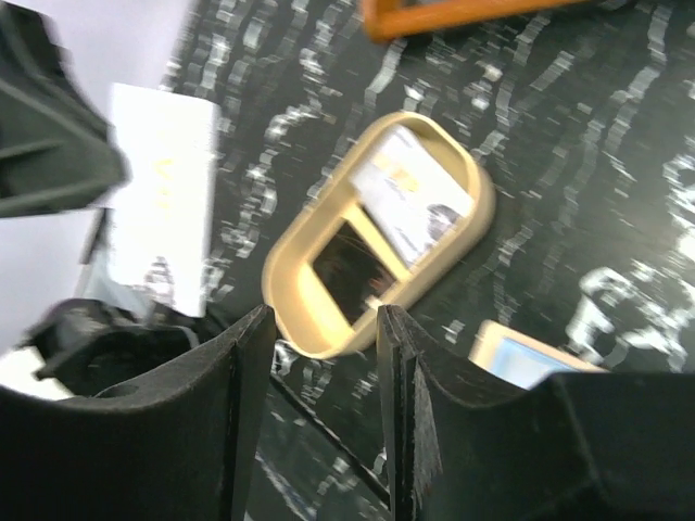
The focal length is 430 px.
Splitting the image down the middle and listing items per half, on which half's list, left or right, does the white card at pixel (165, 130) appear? left
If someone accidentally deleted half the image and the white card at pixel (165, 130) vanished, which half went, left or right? left
